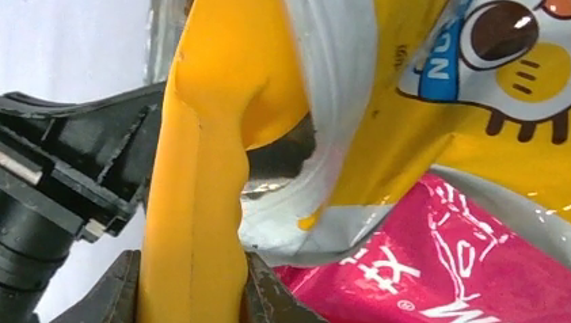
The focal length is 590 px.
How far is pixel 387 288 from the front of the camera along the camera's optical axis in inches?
10.55

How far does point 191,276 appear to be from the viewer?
111mm

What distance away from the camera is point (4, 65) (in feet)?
2.121

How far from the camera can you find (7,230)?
0.304 m

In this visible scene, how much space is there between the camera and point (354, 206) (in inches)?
9.16

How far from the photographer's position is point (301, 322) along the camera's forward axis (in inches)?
3.79

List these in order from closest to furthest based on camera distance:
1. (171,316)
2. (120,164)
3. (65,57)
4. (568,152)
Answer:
(171,316) < (568,152) < (120,164) < (65,57)

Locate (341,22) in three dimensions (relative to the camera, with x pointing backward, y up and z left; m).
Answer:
(-0.170, 0.039, -0.015)

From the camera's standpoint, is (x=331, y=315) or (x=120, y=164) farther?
(x=120, y=164)

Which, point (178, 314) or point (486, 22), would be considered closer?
point (178, 314)

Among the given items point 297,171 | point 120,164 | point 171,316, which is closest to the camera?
point 171,316

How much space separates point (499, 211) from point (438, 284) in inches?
1.66

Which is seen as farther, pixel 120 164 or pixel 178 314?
pixel 120 164

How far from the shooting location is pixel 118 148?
31.5 centimetres

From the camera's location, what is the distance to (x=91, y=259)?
770 millimetres

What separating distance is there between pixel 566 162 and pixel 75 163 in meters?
0.231

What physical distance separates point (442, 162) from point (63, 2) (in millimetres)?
558

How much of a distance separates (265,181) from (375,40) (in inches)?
2.09

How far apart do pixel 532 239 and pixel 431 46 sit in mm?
85

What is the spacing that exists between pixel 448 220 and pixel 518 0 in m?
0.085

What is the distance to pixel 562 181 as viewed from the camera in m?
0.228

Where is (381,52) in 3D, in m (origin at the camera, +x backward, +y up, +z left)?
(-0.190, 0.034, -0.029)

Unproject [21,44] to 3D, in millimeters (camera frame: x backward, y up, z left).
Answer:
(-647, 137, 307)
